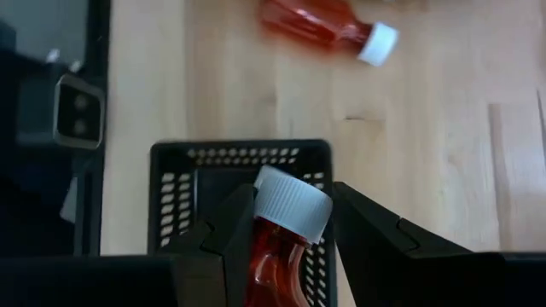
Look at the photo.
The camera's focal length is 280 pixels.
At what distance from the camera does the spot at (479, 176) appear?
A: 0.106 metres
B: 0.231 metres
B
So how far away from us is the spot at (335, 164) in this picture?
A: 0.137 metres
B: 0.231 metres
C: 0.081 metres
B
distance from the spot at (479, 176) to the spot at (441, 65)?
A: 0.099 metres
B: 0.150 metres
A
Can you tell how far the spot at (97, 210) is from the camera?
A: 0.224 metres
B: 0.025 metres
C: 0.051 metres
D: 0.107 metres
A
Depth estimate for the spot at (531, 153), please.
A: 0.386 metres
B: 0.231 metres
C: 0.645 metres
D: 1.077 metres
B
